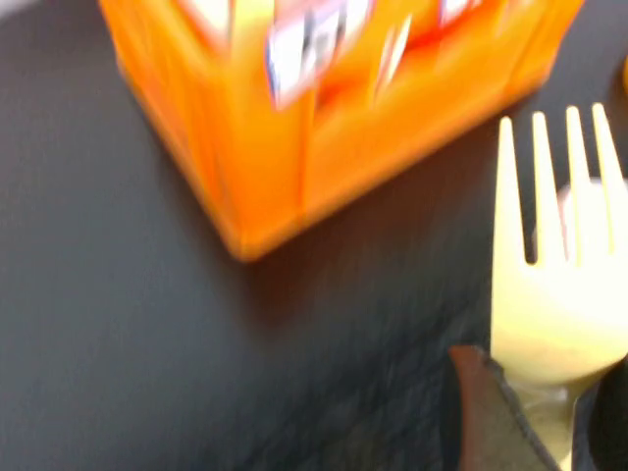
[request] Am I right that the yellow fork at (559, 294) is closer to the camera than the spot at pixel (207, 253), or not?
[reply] Yes.
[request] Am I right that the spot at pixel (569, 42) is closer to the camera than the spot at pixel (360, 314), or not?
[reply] No.
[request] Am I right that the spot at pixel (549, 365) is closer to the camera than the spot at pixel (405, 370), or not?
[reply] Yes.
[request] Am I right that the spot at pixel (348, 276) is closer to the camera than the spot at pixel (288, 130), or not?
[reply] No.
